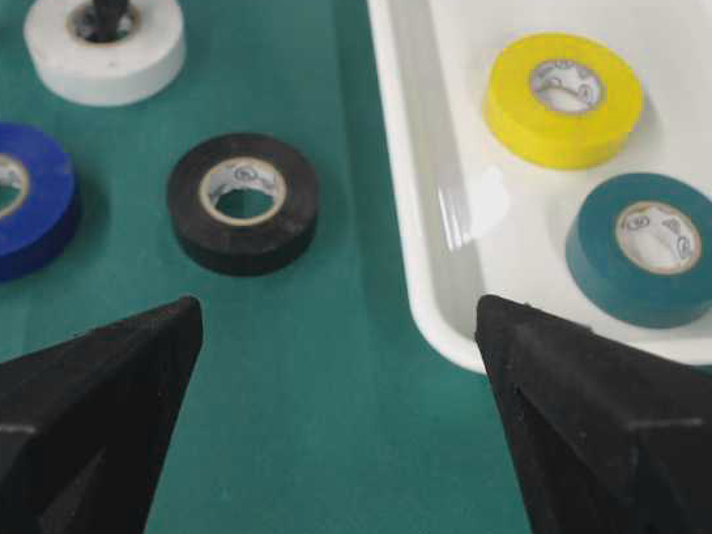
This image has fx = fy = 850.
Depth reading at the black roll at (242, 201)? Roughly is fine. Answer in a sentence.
It's roughly 0.38 meters from the lens.
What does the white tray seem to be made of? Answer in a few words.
Smooth white plastic
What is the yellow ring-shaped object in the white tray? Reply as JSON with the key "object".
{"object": "roll of tape"}
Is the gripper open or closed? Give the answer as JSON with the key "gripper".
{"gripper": "open"}
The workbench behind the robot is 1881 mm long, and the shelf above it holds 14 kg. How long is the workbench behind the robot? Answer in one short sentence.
The workbench behind the robot is 1881 mm long.
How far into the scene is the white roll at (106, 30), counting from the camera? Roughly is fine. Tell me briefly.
About 0.41 meters from the camera.
